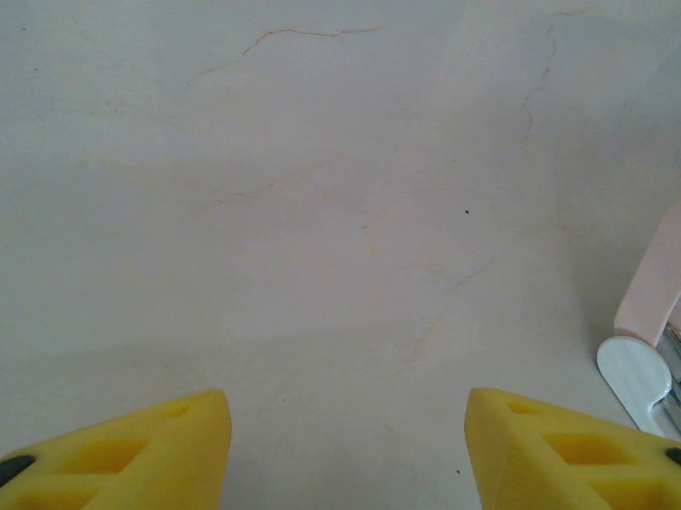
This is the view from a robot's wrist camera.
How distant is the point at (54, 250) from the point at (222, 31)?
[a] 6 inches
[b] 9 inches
a
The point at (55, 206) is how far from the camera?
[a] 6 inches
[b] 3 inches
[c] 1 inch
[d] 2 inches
a
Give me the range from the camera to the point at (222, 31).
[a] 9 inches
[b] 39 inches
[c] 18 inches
a
